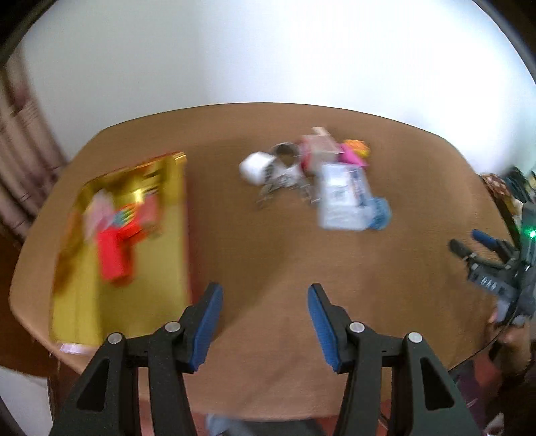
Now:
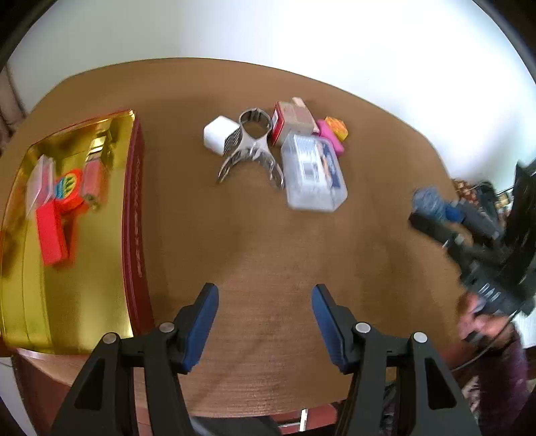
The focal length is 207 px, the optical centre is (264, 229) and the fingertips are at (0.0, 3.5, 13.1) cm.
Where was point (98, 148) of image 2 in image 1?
[153, 185]
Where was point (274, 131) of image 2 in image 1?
[304, 161]
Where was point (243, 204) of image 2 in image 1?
[282, 225]
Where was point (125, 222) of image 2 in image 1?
[182, 247]
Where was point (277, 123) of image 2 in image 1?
[306, 154]
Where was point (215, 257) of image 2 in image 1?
[259, 273]
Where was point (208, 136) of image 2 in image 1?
[244, 170]
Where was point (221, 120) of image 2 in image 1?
[254, 156]
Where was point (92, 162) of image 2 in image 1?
[149, 197]
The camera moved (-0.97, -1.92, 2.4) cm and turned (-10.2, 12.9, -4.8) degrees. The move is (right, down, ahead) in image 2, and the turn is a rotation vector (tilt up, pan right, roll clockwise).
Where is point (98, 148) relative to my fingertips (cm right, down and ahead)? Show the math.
Match in image 1: (153, 185)
Lens distortion: too large to triangulate
Depth by eye ≈ 17.0 cm
Right of the camera ≈ -19.4 cm
Down from the camera ≈ -9.6 cm
Offset = (right, down, depth) - fingertips = (-19.4, -9.6, 17.0) - (0.0, 3.5, 13.1) = (-19.4, -13.1, 3.9) cm
Between the fingers? no
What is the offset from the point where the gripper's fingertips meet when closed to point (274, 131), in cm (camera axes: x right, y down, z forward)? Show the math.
Match in image 1: (304, 161)
Lens distortion: too large to triangulate
Depth by eye ≈ 23.5 cm
Right of the camera ≈ 1.3 cm
Down from the camera ≈ -12.0 cm
Offset = (right, down, depth) - fingertips = (1.3, -12.0, 23.5) - (0.0, 3.5, 13.1) = (1.3, -15.5, 10.4) cm
Between the fingers? no
